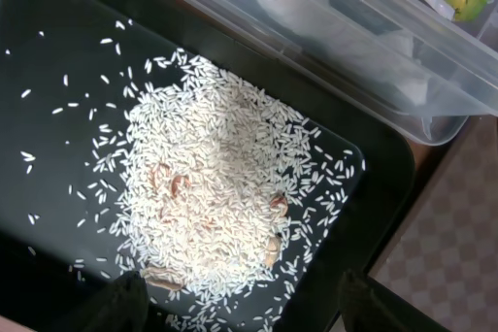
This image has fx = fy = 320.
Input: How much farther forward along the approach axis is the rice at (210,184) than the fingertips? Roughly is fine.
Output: 10cm more.
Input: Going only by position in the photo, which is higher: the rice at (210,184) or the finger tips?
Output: In the photo, the rice at (210,184) appears higher than the finger tips.
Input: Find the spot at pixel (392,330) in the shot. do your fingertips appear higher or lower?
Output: The fingertips are higher in the shot.
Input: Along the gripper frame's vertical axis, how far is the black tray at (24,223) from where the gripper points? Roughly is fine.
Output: Move the gripper 4cm down.
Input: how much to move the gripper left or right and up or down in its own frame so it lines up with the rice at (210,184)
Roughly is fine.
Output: You'd move 2cm left and 2cm down.
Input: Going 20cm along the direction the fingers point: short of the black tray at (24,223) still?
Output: no
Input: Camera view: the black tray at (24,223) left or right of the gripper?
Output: Should be left.
